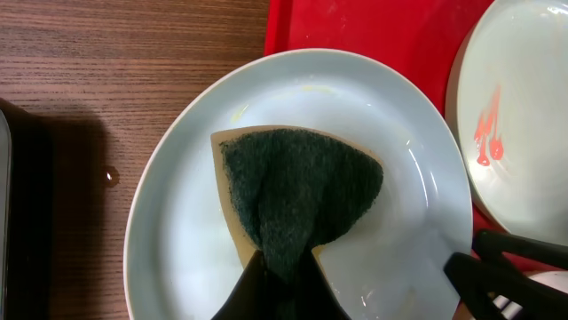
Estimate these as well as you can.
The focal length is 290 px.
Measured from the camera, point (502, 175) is 197 mm away.
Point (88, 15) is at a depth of 145 mm.
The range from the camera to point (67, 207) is 143 mm.
